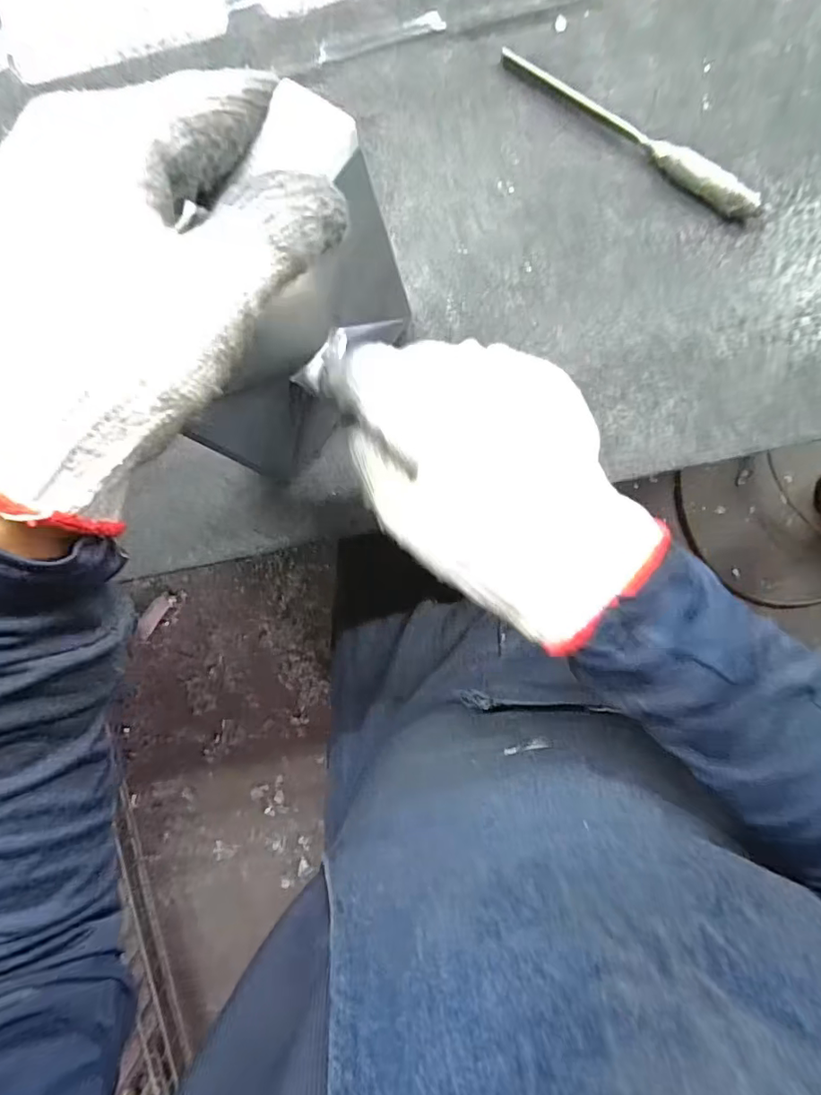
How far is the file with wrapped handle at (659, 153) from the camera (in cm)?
31.3
